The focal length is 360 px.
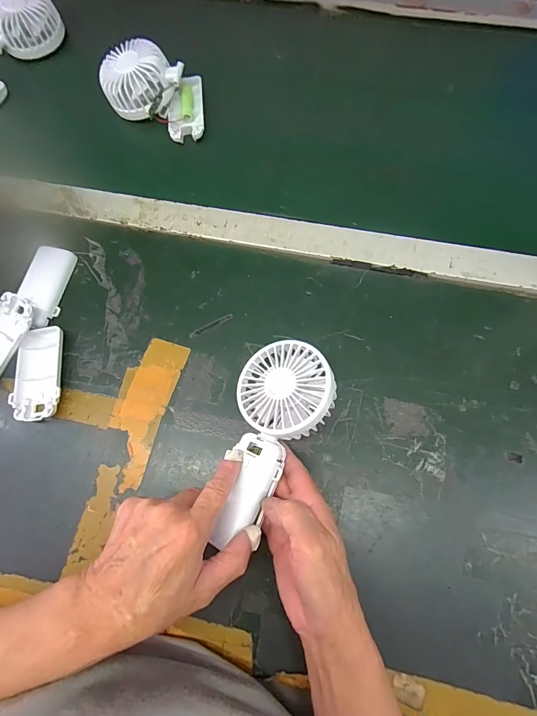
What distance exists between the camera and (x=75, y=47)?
51.5cm

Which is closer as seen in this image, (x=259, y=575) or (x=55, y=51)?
(x=259, y=575)

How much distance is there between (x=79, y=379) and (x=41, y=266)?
137 millimetres

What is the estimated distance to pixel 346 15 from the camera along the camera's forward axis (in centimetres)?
51.6

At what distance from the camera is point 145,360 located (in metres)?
0.39

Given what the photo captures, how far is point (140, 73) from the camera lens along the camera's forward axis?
43.3 centimetres

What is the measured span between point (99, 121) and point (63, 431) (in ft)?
1.58

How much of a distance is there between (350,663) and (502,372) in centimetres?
29.5

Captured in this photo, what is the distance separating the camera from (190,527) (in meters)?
0.24

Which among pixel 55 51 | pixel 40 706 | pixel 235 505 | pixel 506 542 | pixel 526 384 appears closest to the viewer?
pixel 40 706

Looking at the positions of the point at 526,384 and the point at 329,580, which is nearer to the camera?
the point at 329,580

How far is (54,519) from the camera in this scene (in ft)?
1.13

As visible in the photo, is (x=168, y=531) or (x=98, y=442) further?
(x=98, y=442)

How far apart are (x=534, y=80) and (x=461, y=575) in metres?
0.65

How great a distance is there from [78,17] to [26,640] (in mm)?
704

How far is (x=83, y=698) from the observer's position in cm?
22.2

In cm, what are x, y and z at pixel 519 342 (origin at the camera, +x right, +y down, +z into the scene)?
(26.2, -1.6, 37.9)

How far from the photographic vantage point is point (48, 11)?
48.2cm

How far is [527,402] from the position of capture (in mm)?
365

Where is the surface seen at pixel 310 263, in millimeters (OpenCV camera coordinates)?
(48, -108, 413)

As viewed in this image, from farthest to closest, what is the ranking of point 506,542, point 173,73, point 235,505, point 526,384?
1. point 173,73
2. point 526,384
3. point 506,542
4. point 235,505

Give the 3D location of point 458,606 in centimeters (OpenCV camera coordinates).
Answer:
(16.5, 21.5, 31.5)

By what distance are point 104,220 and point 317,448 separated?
35.3cm
